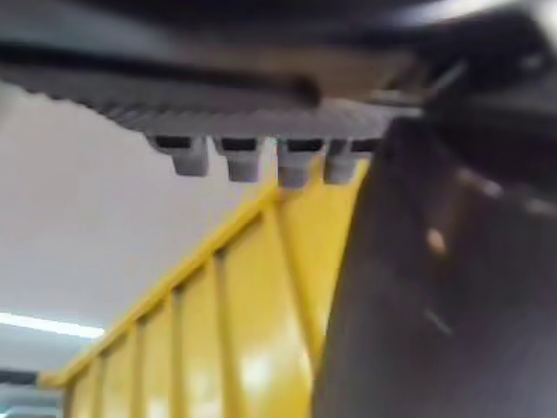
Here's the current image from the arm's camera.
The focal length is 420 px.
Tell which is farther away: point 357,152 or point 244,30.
Point 357,152

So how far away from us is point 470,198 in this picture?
Roughly 48 mm

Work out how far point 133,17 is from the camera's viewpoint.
Roughly 47 mm

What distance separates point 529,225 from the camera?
Roughly 46 mm

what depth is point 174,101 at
Roughly 60 mm

